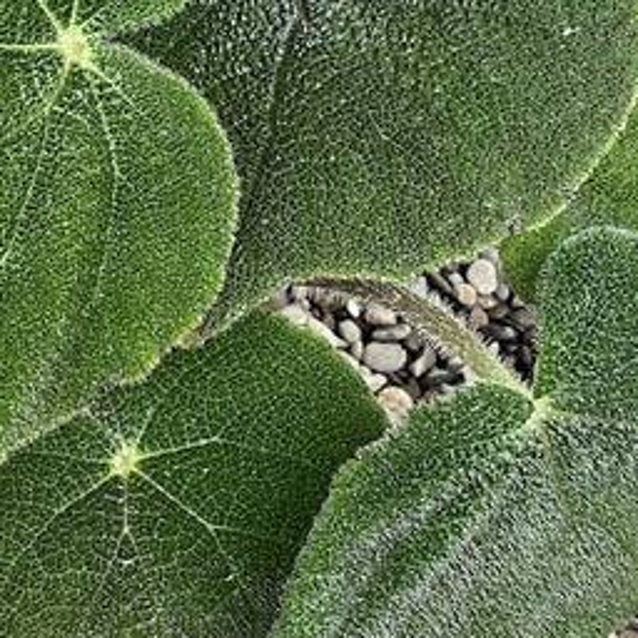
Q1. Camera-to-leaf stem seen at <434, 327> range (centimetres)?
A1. 66.5cm.

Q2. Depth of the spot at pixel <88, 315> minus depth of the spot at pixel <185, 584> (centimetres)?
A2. -9.7cm.

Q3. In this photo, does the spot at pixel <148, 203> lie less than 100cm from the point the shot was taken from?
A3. Yes.

